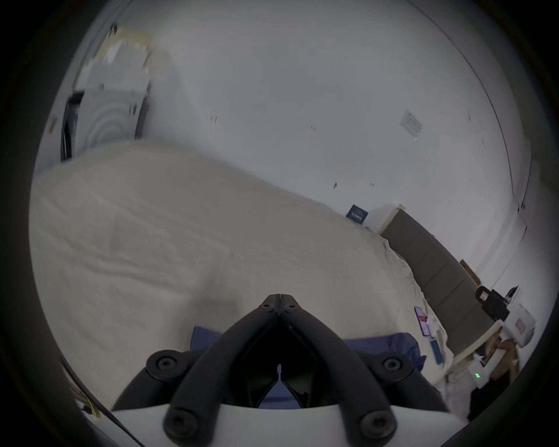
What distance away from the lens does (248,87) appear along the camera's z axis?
2.664ft

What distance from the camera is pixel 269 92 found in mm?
833

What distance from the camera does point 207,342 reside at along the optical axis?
205mm

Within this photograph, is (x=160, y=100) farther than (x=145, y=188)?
Yes

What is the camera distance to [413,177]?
107.9 centimetres

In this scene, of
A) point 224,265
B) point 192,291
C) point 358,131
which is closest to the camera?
point 192,291

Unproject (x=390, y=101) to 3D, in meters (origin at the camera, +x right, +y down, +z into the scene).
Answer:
(0.809, -0.898, 0.796)

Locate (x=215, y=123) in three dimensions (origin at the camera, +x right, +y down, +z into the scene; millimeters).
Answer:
(-436, -678, 925)

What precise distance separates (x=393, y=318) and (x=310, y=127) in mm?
1126

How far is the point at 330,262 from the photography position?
1.861 feet

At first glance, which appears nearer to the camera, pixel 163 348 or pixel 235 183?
pixel 163 348

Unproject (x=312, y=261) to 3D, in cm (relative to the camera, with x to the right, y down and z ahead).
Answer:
(10.6, 12.1, 52.4)

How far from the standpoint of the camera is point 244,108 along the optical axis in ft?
2.90

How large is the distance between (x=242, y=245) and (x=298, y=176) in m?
0.82

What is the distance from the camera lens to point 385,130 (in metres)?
0.92

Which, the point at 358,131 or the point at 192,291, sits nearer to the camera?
the point at 192,291

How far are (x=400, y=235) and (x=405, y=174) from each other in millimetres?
518

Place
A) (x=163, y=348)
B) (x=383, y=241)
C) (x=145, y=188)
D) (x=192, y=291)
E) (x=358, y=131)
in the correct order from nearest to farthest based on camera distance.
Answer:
(x=163, y=348) < (x=192, y=291) < (x=145, y=188) < (x=358, y=131) < (x=383, y=241)

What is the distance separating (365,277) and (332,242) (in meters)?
0.21

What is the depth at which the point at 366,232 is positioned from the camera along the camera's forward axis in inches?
43.71

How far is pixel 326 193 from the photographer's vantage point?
1178 millimetres

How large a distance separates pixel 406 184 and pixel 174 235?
5.172 ft

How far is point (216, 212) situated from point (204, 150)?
0.77 metres
